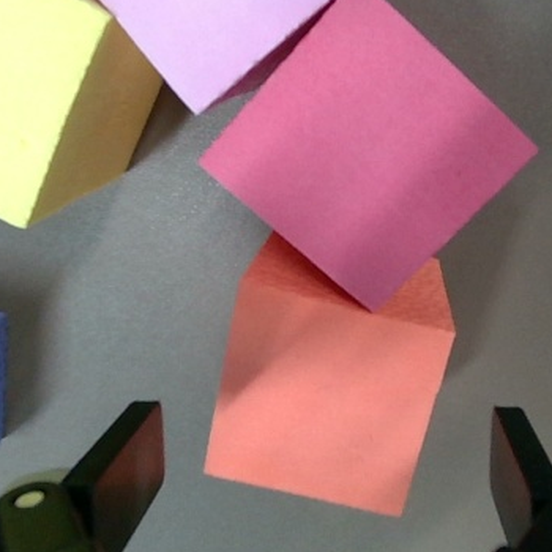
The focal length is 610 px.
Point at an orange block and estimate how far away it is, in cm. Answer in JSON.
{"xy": [331, 382], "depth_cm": 16.7}
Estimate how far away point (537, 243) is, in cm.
21.6
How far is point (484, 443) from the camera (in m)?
0.240
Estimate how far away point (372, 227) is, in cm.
15.4
